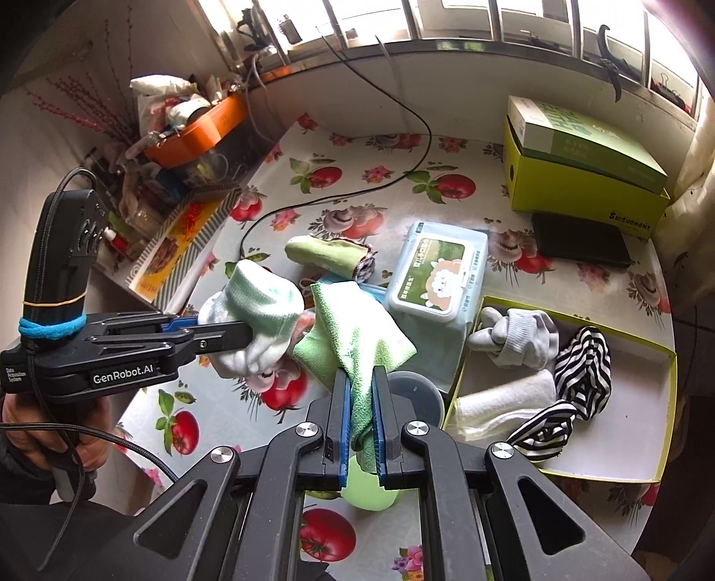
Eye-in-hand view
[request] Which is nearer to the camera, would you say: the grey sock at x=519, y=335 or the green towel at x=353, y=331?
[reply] green towel
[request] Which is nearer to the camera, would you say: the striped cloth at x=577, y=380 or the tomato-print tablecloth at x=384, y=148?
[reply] striped cloth
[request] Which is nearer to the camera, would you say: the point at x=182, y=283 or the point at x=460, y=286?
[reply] point at x=460, y=286
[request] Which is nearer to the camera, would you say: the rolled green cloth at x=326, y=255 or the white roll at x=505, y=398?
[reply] white roll
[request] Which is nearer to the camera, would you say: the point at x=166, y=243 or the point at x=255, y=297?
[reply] point at x=255, y=297
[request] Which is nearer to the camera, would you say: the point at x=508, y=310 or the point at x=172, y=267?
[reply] point at x=508, y=310
